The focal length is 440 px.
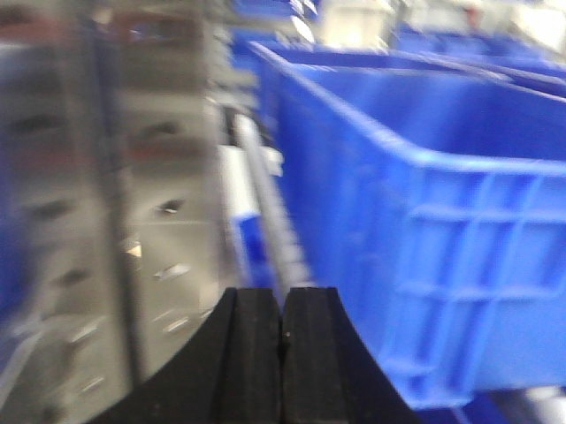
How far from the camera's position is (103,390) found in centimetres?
31.2

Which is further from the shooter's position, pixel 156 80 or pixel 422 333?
pixel 422 333

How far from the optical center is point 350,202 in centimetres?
31.0

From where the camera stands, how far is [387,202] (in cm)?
25.0

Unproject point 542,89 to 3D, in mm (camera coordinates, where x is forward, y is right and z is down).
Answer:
(716, 441, -169)

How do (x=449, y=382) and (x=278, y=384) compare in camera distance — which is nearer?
(x=278, y=384)

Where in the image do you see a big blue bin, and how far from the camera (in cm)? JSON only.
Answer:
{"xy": [425, 222], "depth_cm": 22.9}

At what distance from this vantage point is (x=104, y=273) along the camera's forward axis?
0.26 meters

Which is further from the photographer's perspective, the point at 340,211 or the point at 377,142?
the point at 340,211

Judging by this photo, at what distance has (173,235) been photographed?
0.891 ft

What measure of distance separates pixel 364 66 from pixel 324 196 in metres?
0.68

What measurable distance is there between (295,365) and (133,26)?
0.17m

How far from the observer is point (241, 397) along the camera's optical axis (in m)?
0.07

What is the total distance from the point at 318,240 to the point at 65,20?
279 millimetres

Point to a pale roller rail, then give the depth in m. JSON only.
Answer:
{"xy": [265, 207], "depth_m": 0.545}

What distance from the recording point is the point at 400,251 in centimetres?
24.1

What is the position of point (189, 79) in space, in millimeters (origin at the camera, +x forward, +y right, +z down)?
(221, -42, -57)

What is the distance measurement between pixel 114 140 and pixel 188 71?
5.5 cm

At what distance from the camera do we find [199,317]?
29.8 centimetres
